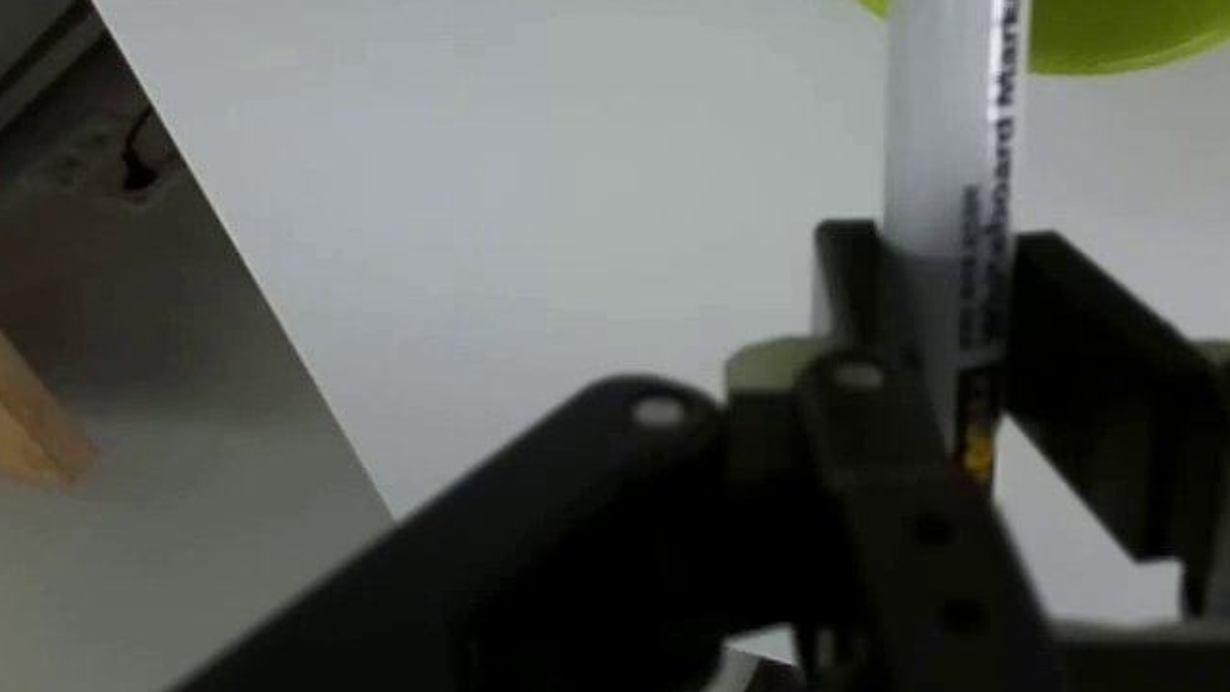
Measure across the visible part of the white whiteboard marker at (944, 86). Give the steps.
True span: about 1.5 cm
Edges: (885, 83), (1023, 90)
Apparent span = sqrt((1023 - 885)^2 + (90 - 83)^2) = 138 px
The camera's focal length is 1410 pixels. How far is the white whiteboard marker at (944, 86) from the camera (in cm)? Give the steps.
Depth = focal length * true span / apparent span = 1410 * 1.5 / 138 = 15.3 cm
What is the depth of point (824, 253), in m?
0.165
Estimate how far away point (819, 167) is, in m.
0.388
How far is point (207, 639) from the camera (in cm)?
95.0
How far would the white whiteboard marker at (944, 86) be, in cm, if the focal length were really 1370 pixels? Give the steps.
Depth = focal length * true span / apparent span = 1370 * 1.5 / 138 = 14.9 cm
